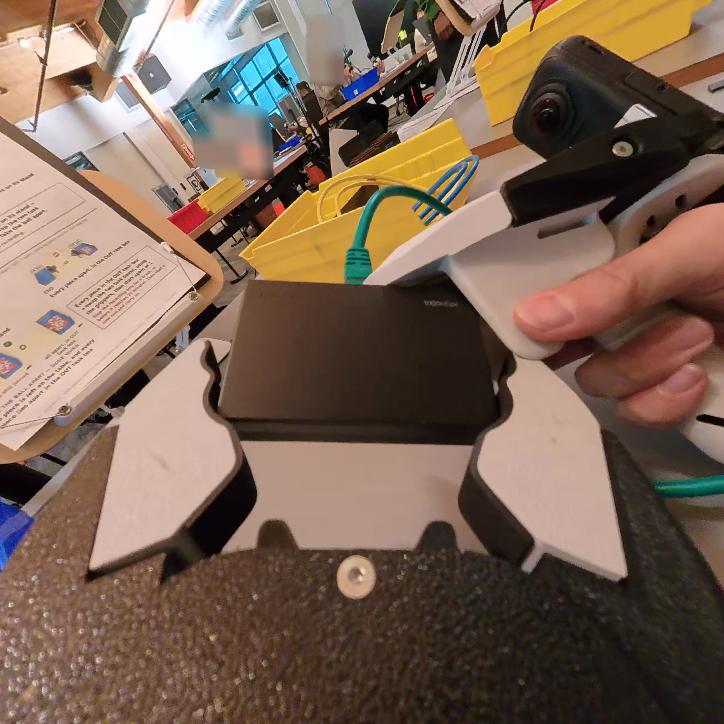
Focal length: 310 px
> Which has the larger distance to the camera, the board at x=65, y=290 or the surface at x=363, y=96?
The surface at x=363, y=96.
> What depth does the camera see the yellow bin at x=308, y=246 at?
0.403 m.
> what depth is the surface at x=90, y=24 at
4.466 m.
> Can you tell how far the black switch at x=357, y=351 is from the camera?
0.099 m.
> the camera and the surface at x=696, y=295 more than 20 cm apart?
Nope.
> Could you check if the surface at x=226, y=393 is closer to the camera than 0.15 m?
Yep.
